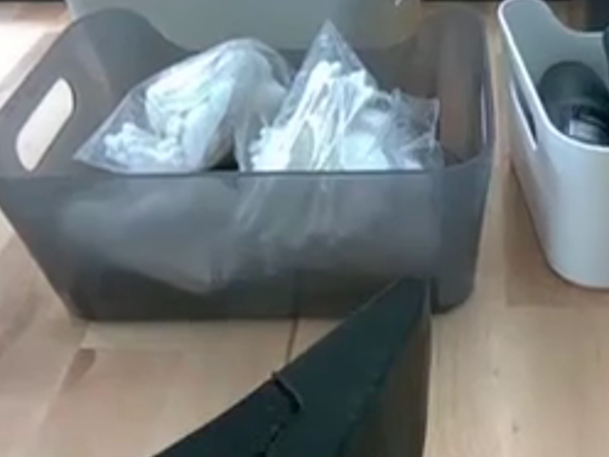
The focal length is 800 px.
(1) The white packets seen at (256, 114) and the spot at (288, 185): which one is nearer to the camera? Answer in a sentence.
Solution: For the white packets seen at (256, 114) versus the spot at (288, 185), closer to the camera is the spot at (288, 185).
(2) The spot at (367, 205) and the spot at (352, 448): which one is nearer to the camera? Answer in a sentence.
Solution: For the spot at (367, 205) versus the spot at (352, 448), closer to the camera is the spot at (352, 448).
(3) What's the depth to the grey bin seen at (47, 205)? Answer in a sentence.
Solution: The estimated depth of the grey bin seen at (47, 205) from the camera is 32.2 cm.
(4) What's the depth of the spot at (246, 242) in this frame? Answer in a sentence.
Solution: The camera depth at the spot at (246, 242) is 31.8 cm.
